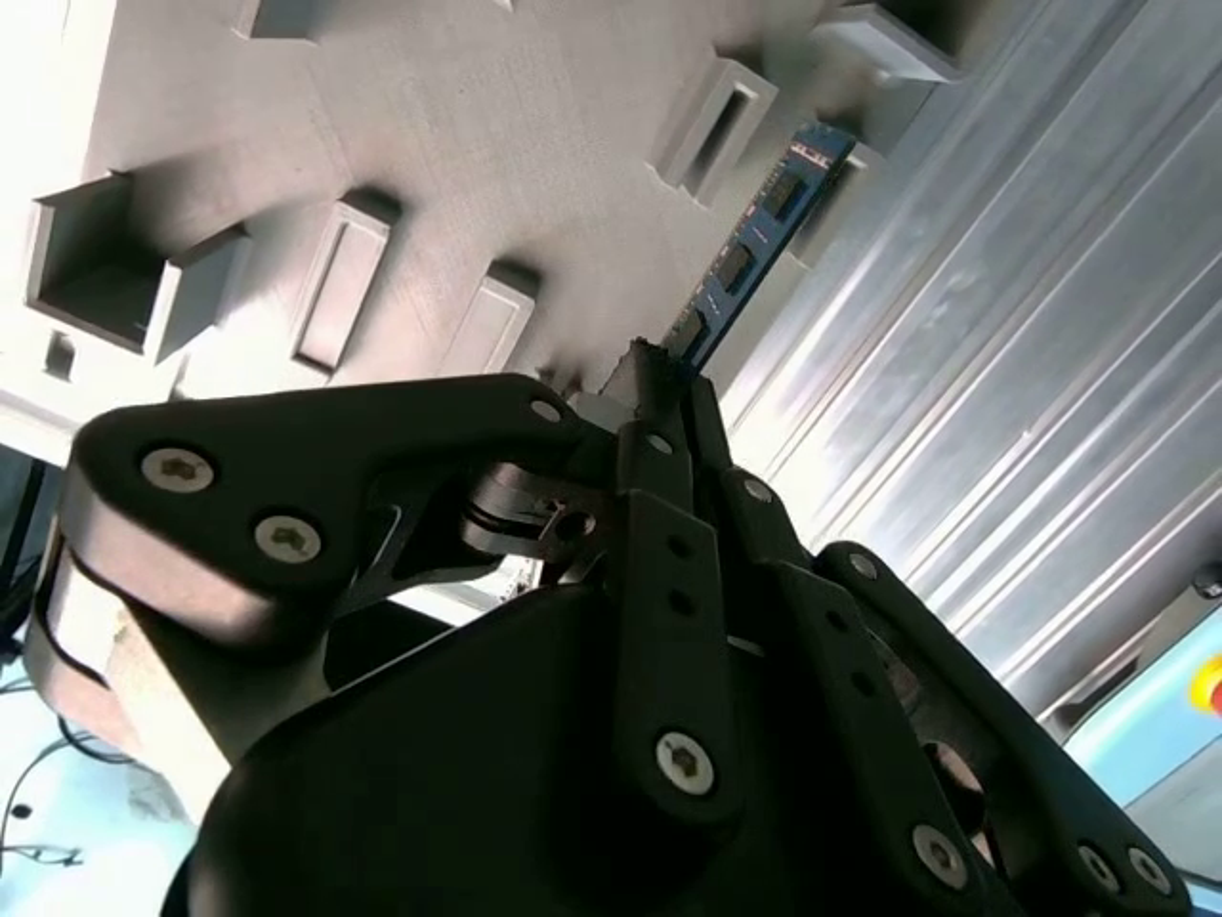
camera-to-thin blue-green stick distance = 16 centimetres
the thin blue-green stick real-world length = 5 centimetres
